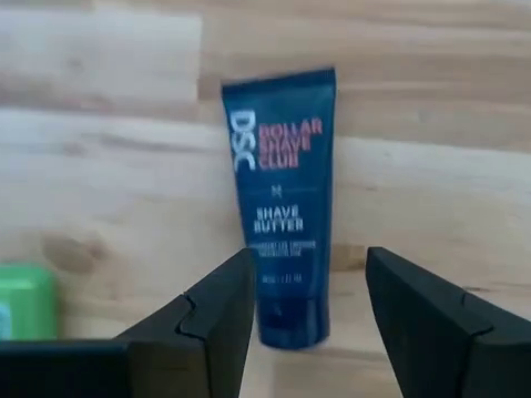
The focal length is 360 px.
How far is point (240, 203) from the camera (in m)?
0.144
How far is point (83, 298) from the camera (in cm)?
17.7
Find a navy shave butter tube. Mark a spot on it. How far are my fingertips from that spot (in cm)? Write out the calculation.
Where the fingertips would meet: at (318, 260), depth ≈ 10.9 cm
Navy shave butter tube: at (279, 109), depth ≈ 14.0 cm
Ahead = object depth − fingertip depth = 14.0 − 10.9 = 3.1 cm
Right of the fingertips ≈ -1.2 cm
Down from the fingertips ≈ -5.3 cm
Distance = √(ahead² + right² + down²) = √(3.1² + (-1.2)² + (-5.3)²) = 6.3 cm
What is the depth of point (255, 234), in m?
0.139
